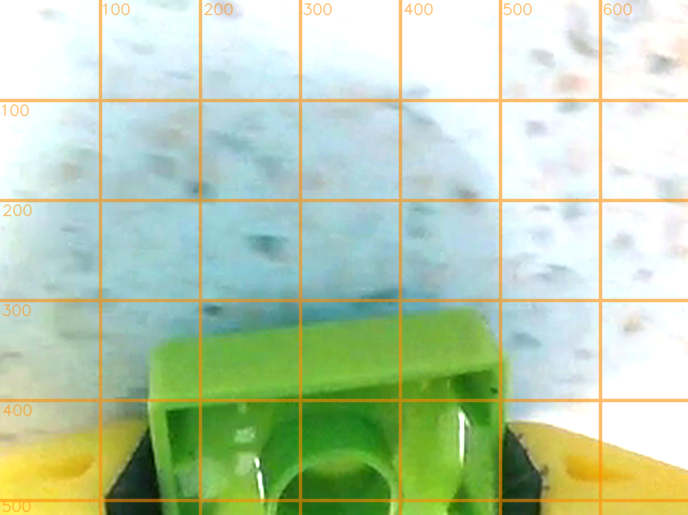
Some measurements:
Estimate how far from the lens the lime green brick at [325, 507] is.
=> The camera is 87 mm from the lime green brick at [325, 507].
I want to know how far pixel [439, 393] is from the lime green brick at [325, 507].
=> About 15 mm apart.
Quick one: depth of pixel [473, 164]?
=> Close to 89 mm.
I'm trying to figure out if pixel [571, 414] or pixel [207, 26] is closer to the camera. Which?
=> Going with pixel [207, 26].
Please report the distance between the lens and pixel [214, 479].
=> Close to 86 mm.
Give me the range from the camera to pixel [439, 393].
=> It's about 86 mm away.
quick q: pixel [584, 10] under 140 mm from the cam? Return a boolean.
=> True
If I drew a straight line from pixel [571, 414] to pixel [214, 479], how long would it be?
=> The distance is about 43 mm.
